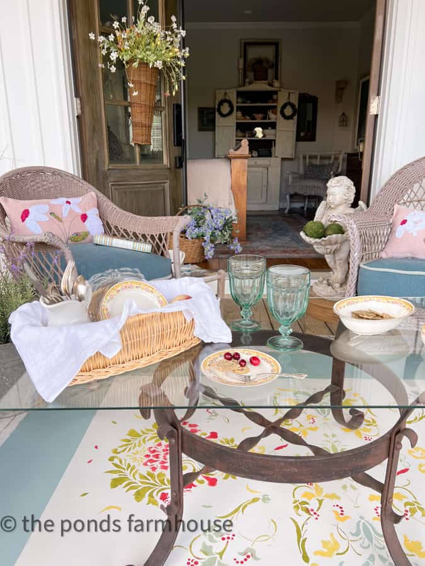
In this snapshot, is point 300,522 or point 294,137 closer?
point 300,522

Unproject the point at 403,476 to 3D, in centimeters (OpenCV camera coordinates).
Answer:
(59, 60, 135)

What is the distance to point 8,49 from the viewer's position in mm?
2541

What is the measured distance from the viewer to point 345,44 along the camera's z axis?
7.04m

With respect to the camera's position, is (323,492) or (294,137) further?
(294,137)

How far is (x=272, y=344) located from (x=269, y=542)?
0.51 m

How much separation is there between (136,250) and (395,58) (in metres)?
2.02

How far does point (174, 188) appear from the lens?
3416 mm

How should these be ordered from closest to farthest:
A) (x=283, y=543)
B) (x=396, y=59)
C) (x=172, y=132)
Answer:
(x=283, y=543), (x=396, y=59), (x=172, y=132)

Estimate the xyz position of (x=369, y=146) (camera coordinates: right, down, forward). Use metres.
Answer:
(1.07, -0.93, 2.95)

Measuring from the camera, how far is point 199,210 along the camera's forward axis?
11.9 ft

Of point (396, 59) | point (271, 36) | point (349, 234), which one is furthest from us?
point (271, 36)

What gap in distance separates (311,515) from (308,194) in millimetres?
6080

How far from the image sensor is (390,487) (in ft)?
3.39

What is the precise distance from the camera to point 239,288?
1236 millimetres

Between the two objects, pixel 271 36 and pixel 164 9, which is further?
pixel 271 36

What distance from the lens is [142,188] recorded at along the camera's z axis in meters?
3.11

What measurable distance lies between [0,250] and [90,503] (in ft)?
2.94

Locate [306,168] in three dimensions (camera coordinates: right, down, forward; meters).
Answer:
(1.49, -1.82, 6.94)

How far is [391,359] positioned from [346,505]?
1.56 feet

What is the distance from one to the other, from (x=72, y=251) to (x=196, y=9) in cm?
575

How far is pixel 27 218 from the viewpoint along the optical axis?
80.5 inches

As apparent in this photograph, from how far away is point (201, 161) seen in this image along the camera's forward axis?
4148mm
